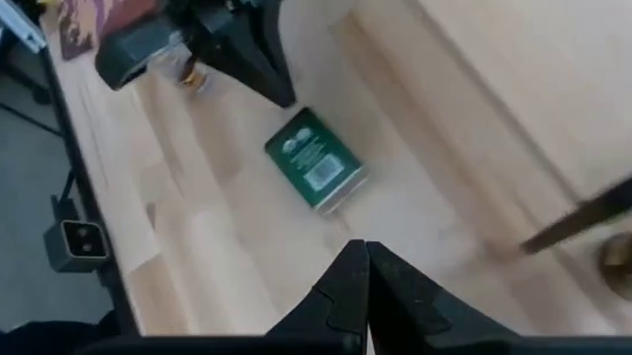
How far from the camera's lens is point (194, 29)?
0.823 feet

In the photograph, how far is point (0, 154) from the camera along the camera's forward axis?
1.651 m

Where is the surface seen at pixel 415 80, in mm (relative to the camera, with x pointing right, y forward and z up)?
(92, 349, 89)

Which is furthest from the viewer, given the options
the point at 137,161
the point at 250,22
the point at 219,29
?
the point at 137,161

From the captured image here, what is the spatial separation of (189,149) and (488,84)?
30.3cm

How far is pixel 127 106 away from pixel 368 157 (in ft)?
0.989

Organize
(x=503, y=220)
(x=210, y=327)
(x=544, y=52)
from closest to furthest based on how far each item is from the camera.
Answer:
(x=503, y=220) < (x=544, y=52) < (x=210, y=327)

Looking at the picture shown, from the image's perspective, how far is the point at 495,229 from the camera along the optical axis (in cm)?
29.6

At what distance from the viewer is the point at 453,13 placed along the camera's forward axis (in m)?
0.354

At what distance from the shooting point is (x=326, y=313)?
6.3cm

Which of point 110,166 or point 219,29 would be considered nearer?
point 219,29

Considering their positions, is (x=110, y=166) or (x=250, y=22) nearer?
(x=250, y=22)

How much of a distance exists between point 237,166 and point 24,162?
165.0 cm

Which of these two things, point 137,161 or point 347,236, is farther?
point 137,161

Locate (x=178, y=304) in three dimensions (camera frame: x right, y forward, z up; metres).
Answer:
(-0.133, 0.370, -0.124)

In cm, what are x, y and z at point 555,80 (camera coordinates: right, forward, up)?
(19.9, 30.9, 8.1)

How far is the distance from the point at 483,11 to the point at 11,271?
180.6cm

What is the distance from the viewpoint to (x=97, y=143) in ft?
1.506

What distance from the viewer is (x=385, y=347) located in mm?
80

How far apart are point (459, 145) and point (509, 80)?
0.071 meters

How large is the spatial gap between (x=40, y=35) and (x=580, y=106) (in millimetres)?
653

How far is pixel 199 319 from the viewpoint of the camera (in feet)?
1.177

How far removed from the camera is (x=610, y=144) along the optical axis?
284 mm
